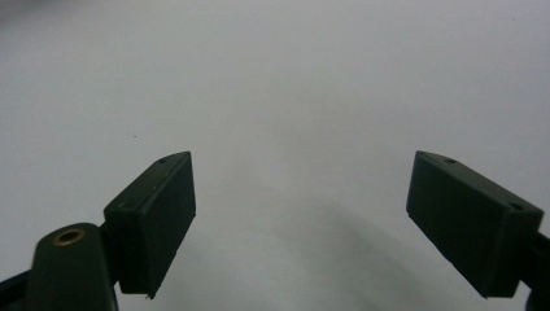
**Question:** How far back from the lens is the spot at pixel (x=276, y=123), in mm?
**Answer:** Its depth is about 169mm.

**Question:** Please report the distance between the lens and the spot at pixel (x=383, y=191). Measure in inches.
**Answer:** Looks like 5.4in.

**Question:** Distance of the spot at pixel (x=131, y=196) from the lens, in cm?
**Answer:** That's 6.9cm.

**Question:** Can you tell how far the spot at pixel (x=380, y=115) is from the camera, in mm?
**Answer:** 163mm.

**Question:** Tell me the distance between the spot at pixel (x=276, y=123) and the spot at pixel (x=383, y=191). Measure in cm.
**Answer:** Approximately 7.1cm.

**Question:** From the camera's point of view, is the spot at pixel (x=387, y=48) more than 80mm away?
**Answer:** Yep.

